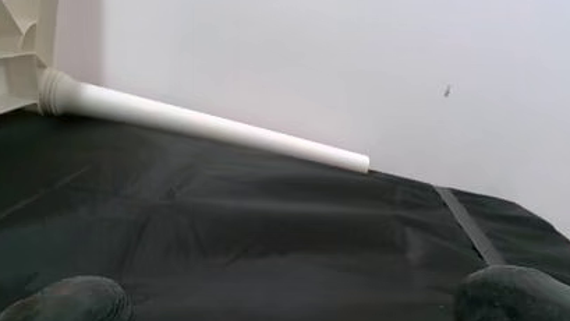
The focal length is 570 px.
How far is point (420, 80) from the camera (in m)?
0.619
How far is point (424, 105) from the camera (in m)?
0.625
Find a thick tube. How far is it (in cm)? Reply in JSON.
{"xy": [63, 95], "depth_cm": 58.8}
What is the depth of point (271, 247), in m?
0.377
